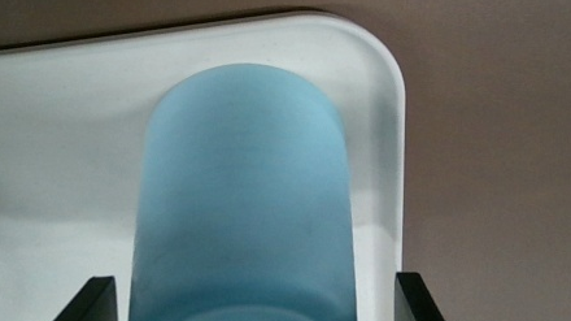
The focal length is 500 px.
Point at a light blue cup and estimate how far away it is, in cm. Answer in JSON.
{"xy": [243, 317], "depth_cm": 11.1}
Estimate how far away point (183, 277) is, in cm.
11.5
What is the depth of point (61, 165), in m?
0.191
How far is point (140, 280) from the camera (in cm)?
12.4
